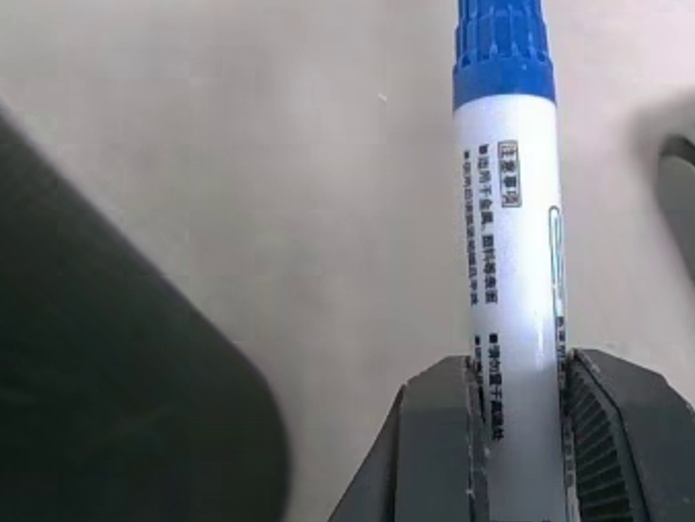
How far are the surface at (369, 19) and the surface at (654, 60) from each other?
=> around 2.3 inches
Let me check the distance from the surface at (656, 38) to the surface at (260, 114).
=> around 3.2 inches
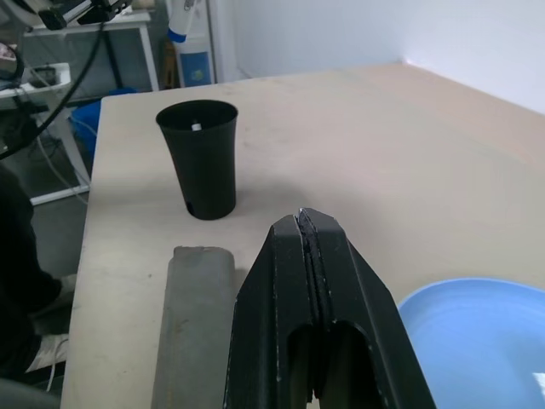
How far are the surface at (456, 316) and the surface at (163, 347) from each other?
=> around 8.8 inches
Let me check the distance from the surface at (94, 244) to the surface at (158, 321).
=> around 5.3 inches
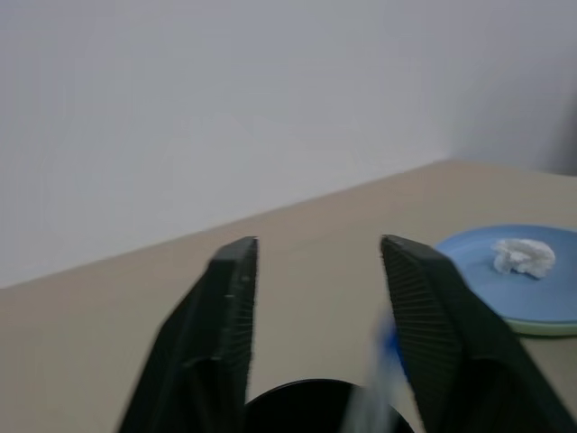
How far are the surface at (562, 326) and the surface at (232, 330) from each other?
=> around 13.8 inches
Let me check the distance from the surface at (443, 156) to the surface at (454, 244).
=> around 21.9 inches
